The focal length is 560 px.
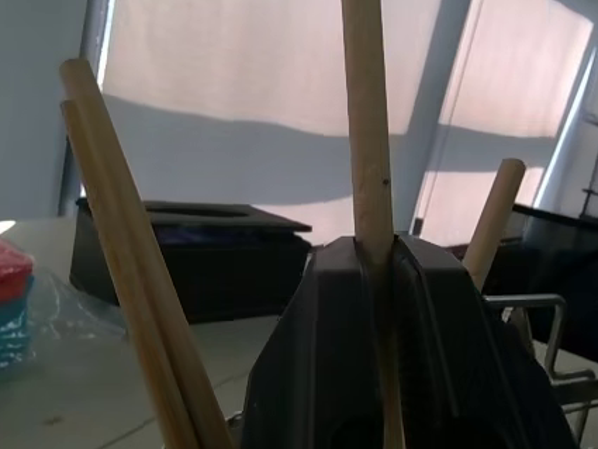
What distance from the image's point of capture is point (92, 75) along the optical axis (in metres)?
0.141

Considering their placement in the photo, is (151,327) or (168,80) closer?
(151,327)

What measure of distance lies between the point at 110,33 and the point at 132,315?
0.981 meters

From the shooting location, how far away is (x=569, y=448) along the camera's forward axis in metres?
0.059

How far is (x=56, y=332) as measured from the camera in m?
0.462

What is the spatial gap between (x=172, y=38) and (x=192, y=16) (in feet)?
0.203

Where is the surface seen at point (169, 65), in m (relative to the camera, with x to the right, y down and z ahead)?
(-0.256, -0.315, 1.101)

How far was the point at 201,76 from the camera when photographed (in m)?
1.163

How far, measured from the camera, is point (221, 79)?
3.935 feet

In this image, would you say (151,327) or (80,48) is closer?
(151,327)

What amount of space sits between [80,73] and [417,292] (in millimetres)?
107

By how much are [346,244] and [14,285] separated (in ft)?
1.220

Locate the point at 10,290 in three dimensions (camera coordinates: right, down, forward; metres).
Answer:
(-0.201, 0.046, 0.395)

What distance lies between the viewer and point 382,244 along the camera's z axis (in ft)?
0.307

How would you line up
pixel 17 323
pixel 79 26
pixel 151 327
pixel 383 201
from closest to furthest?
1. pixel 383 201
2. pixel 151 327
3. pixel 17 323
4. pixel 79 26

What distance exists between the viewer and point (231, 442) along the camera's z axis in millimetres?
125

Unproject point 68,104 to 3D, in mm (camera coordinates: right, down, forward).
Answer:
(-57, -29, 137)

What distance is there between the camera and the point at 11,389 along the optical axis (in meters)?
0.386

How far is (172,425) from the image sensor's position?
0.123m

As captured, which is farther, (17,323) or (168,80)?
(168,80)

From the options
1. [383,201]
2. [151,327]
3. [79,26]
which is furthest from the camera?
[79,26]

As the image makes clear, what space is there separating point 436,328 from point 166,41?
3.627 feet
